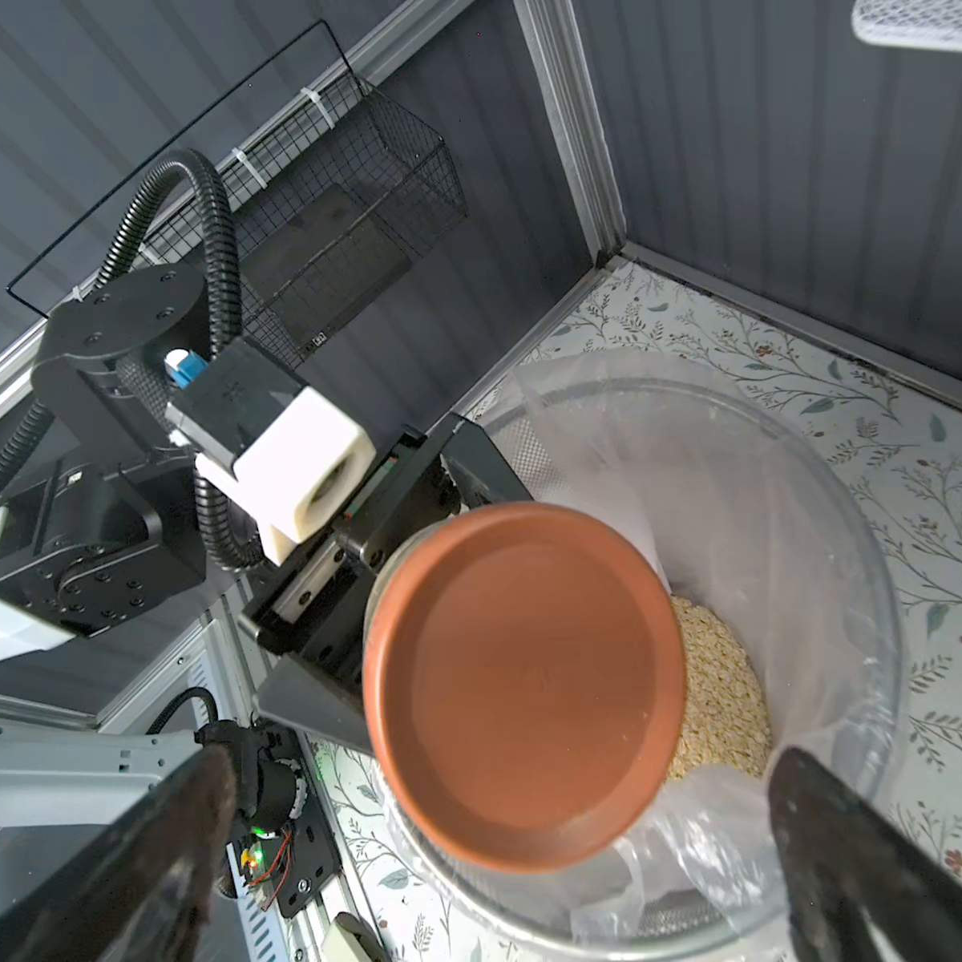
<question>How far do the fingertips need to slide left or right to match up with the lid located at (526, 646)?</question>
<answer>4 mm to the right.</answer>
